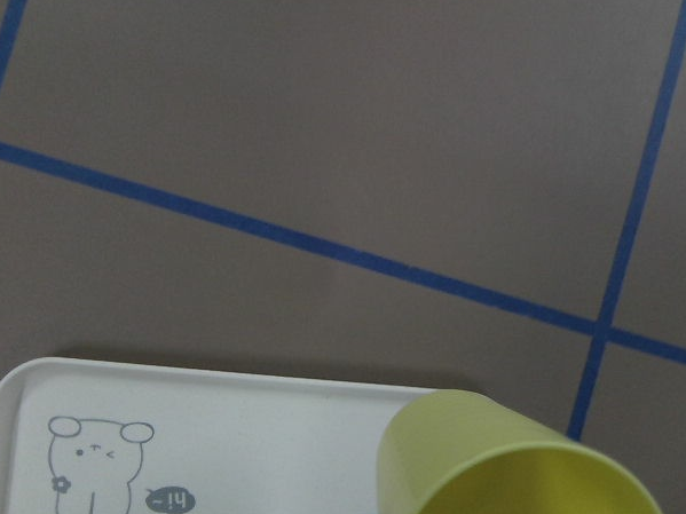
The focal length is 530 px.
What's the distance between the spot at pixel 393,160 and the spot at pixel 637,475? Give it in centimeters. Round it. It comes to 28 centimeters.
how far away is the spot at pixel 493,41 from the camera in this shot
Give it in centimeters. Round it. It's about 38 centimeters away.
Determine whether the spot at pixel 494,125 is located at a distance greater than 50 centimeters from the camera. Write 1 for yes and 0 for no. 0
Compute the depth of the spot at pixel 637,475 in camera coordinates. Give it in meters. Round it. The camera is 0.37 meters from the spot at pixel 637,475.
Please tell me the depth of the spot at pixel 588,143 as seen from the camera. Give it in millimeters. I'd say 378 millimeters.
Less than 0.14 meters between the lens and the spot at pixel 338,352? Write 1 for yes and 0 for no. 0
